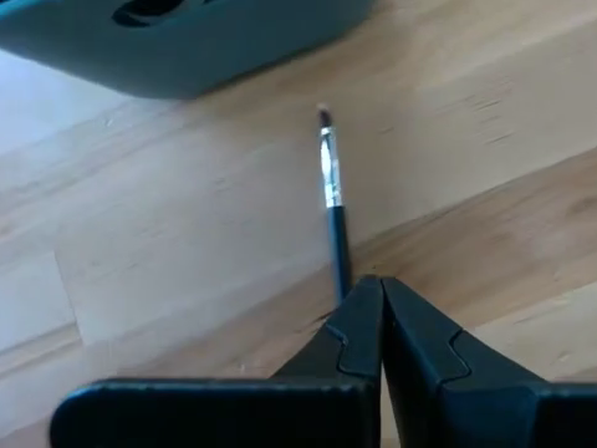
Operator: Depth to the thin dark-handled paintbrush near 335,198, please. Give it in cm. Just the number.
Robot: 15.3
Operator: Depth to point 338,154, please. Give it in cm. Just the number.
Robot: 15.4
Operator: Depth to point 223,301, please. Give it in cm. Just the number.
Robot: 15.8
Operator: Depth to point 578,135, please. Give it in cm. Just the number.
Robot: 13.8
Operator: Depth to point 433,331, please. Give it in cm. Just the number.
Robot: 6.9
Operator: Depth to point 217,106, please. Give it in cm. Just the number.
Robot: 16.3
